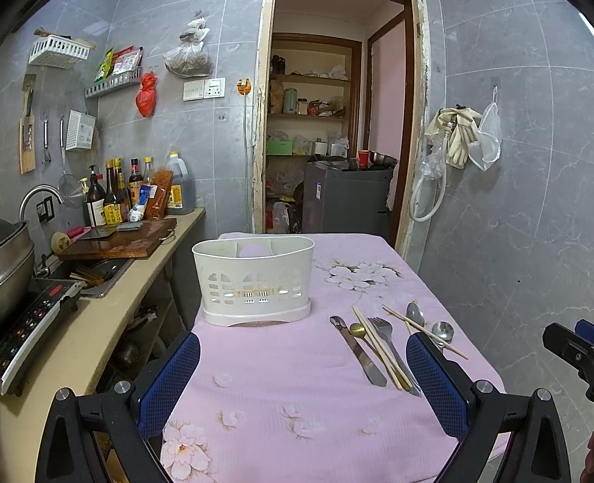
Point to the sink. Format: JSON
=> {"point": [101, 273]}
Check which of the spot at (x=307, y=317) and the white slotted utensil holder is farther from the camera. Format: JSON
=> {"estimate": "spot at (x=307, y=317)"}
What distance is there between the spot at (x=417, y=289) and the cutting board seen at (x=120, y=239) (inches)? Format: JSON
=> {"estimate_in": 31.8}
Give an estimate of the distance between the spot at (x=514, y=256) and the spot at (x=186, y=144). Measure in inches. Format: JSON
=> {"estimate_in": 50.6}
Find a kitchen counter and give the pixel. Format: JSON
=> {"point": [117, 304]}
